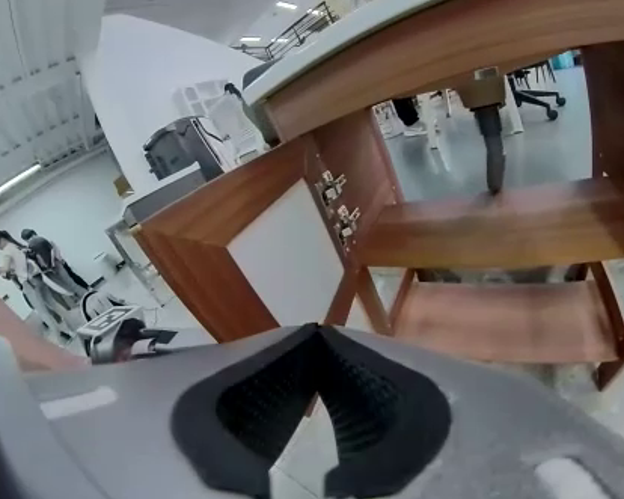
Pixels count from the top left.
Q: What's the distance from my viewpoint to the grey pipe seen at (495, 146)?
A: Approximately 28.0cm.
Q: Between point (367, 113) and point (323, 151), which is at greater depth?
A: Point (367, 113) is farther.
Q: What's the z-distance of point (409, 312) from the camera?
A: Its depth is about 60.8cm.
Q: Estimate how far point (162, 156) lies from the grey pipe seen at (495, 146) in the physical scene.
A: Roughly 242.2cm.
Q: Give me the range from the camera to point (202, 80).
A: About 282.3cm from the camera.
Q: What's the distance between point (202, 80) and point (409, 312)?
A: Close to 415.8cm.
